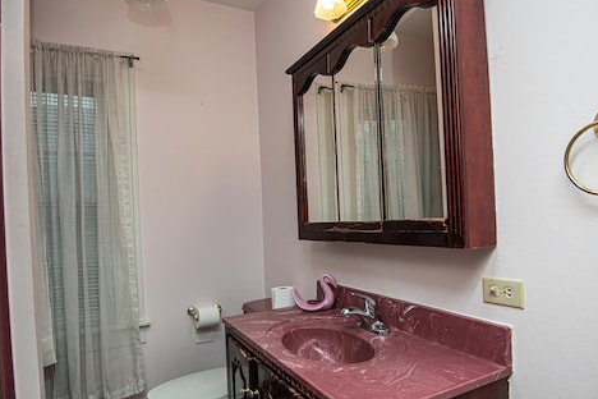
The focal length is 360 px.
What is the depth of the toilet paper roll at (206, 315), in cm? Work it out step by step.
Endpoints: (194, 318), (221, 318)
Real size ≈ 17.1 cm
Size in pixels = 221 - 194 = 27 px
Depth = focal length × real size / size in pixels = 360 × 17.1 / 27 = 228.0 cm
